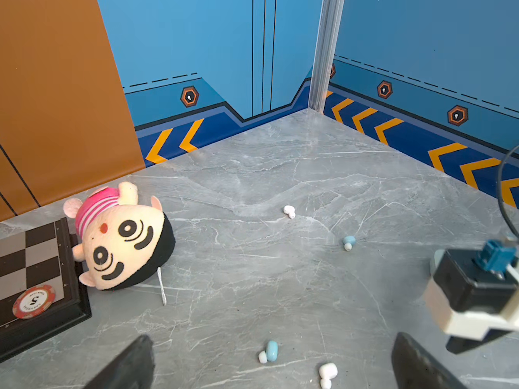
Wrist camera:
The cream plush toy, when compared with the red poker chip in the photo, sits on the right.
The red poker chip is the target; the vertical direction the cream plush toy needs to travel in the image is down.
